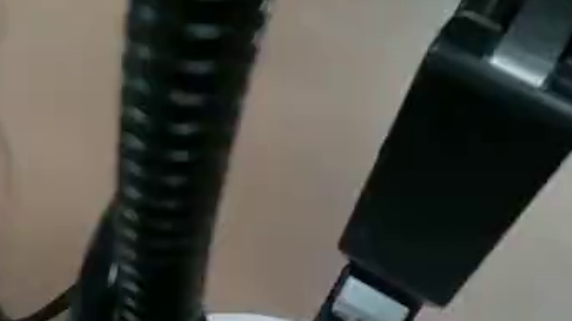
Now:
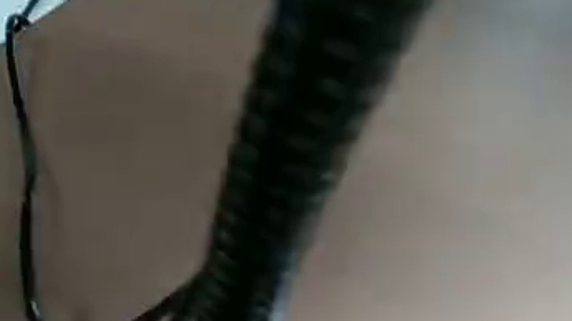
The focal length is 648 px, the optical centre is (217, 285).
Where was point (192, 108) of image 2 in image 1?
hidden
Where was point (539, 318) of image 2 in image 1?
[509, 290]
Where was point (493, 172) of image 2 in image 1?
hidden
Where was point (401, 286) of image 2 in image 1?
hidden
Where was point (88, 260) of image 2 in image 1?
[43, 229]
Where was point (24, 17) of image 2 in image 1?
out of view
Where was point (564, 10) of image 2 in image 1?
out of view
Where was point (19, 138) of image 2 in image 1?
out of view
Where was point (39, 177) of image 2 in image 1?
out of view
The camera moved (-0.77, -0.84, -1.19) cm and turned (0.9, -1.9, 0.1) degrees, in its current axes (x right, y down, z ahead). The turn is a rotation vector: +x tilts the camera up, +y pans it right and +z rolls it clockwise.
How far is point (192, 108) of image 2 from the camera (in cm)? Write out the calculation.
Match in image 1: hidden, so can't triangulate
Depth ≈ 37.0 cm
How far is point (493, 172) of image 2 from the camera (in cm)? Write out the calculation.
Match in image 1: hidden, so can't triangulate
Depth ≈ 34.4 cm
